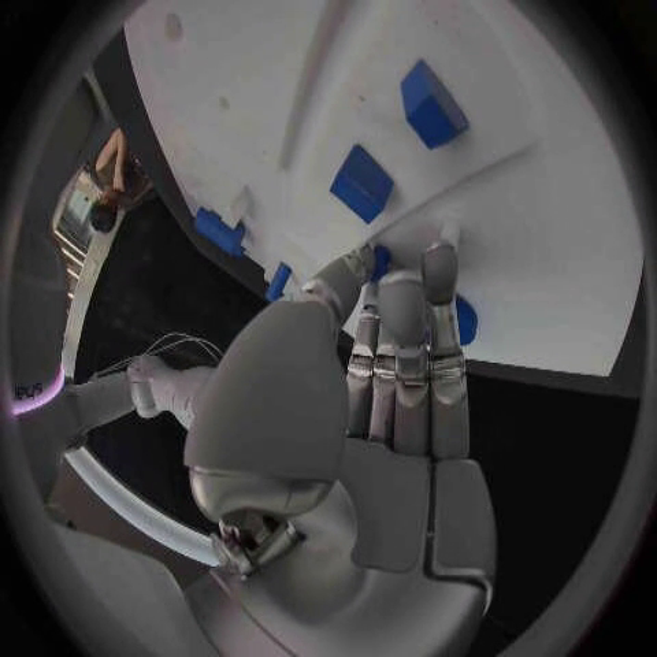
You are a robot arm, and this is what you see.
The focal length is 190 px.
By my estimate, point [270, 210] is 0.148m from the camera.
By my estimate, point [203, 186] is 0.129m from the camera.
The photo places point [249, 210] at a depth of 0.163m.
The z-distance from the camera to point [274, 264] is 0.262m.
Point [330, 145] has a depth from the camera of 0.070m.
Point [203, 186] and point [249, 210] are 0.051m apart.
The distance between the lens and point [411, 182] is 0.064m.
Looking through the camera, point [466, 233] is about 0.074m away.
